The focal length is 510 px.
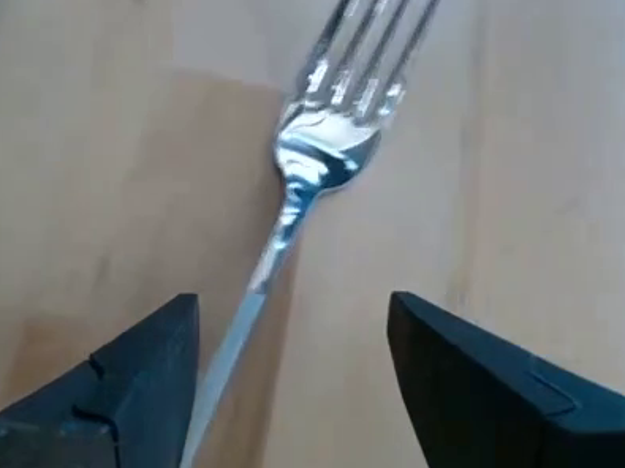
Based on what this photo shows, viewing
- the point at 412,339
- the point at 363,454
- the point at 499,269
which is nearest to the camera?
the point at 412,339

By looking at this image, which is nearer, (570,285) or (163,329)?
(163,329)

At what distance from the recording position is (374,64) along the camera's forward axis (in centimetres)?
15.1

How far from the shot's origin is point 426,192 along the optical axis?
0.471 ft

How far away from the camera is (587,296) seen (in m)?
0.147

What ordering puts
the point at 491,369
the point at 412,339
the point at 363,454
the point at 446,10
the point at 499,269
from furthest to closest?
the point at 446,10 > the point at 499,269 > the point at 363,454 > the point at 412,339 > the point at 491,369

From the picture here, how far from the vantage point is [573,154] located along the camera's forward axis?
0.521ft

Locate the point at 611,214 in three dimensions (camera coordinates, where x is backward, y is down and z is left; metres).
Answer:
(-0.156, -0.006, -0.083)

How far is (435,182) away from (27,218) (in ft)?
0.346

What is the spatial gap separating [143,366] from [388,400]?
0.238 feet

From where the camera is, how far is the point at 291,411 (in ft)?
0.392

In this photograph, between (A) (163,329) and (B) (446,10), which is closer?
(A) (163,329)

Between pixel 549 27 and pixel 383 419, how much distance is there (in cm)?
13.1

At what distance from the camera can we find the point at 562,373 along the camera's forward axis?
0.076m

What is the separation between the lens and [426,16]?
0.526 feet

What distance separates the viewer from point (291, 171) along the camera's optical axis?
133mm

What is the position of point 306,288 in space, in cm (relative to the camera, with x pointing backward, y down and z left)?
(-12.8, 1.3, 0.2)

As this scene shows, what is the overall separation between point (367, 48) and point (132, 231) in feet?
0.282

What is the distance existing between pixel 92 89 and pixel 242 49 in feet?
0.140

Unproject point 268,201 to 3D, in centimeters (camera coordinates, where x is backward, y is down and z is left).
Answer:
(-13.2, -0.8, 1.2)

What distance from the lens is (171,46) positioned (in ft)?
0.450

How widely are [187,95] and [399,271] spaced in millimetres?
72

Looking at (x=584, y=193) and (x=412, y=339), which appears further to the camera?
(x=584, y=193)
